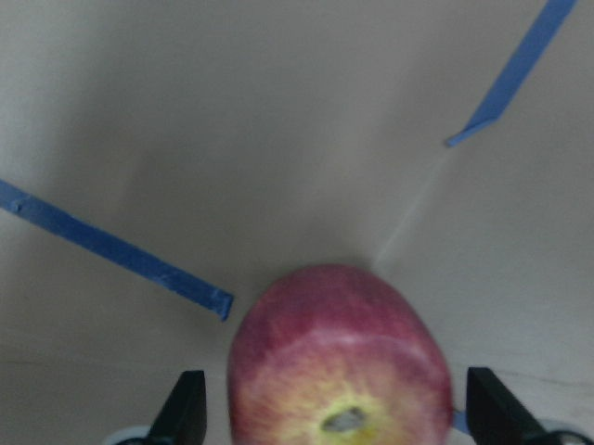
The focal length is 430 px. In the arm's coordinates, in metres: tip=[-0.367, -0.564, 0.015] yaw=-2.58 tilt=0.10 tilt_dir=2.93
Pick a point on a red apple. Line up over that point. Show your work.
Red apple: at (337, 363)
Going straight down, the gripper lands at: (324, 349)
Gap right in the image ≈ -0.004 m
Gap up in the image ≈ 0.027 m, ignoring height (the point only appears below the landing spot because of the viewpoint)
Image right, in the arm's axes = (cos(yaw), sin(yaw)) = (cos(-2.58), sin(-2.58)) = (-0.846, -0.533)
Image up, in the arm's axes = (-sin(yaw), cos(yaw)) = (0.533, -0.846)
Move = gap right × image right + gap up × image up = -0.004 × (-0.846, -0.533) + 0.027 × (0.533, -0.846) = (0.018, -0.021) m
New position = tip + move = (-0.367, -0.564) + (0.018, -0.021) = (-0.349, -0.585) m
Distance to move = √(0.018² + (-0.021)²) = 0.028 m
Lined up to begin with (within 0.02 m)? 0.028 ≥ 0.02, so no
